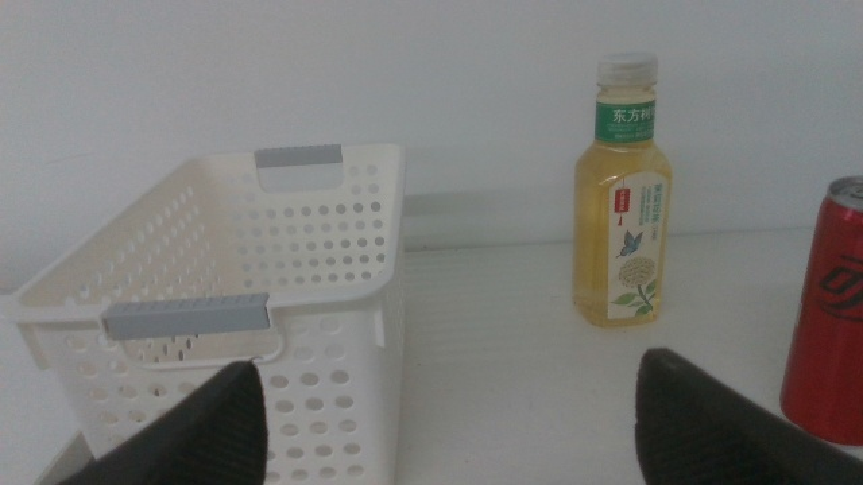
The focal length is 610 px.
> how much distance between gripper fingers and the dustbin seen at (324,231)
approx. 42.1 cm
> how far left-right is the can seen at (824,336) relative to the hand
right: 21.7 cm
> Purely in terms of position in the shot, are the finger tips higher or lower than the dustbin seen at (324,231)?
lower
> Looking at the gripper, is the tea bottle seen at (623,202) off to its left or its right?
right
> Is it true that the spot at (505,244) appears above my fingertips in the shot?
yes
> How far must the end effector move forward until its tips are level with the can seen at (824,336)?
approx. 19.9 cm
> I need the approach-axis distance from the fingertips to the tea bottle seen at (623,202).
approx. 31.7 cm
